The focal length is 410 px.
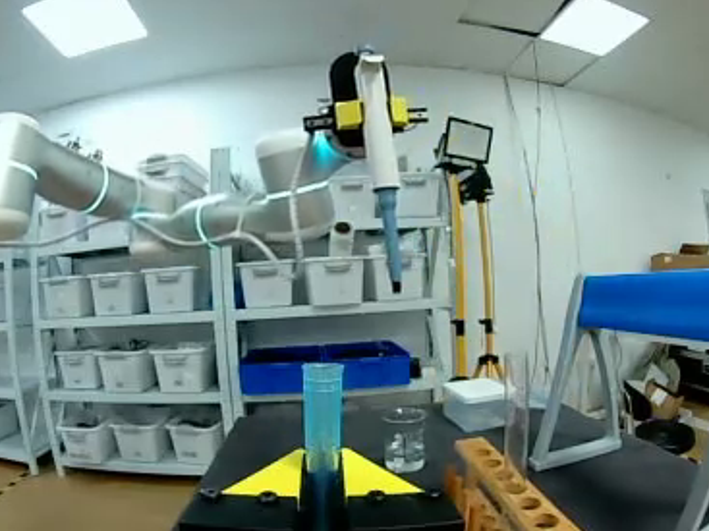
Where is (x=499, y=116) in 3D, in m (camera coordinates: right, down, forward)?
(1.085, -1.123, 2.776)

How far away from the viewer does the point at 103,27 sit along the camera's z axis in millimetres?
1714

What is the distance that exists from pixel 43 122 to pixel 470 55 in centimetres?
328.3

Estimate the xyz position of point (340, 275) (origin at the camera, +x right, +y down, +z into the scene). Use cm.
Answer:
(-6.4, 4.5, 194.4)

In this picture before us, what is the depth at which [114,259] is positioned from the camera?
2356 millimetres

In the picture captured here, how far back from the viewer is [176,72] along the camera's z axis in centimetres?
245.7

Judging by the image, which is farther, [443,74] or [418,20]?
[443,74]

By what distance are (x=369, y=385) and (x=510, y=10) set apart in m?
2.33

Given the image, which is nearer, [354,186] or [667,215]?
[354,186]

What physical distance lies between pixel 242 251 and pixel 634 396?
7.192ft

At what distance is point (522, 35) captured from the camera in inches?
88.78

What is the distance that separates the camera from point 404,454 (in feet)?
1.73

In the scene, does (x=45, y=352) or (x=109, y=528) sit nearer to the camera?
(x=109, y=528)

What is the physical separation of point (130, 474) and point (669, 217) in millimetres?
4707

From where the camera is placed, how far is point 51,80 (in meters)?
2.07

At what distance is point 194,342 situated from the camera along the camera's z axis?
217.7 cm

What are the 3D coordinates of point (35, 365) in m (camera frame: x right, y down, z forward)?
(-2.250, 0.658, 2.172)

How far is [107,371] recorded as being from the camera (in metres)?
1.85

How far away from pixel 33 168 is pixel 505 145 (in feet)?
9.46

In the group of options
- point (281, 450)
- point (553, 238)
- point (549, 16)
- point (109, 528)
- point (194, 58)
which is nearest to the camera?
point (281, 450)

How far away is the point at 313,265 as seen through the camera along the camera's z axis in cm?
193.8

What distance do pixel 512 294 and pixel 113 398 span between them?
2577 mm

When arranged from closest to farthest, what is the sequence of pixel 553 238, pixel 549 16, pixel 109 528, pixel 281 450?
pixel 281 450
pixel 109 528
pixel 549 16
pixel 553 238
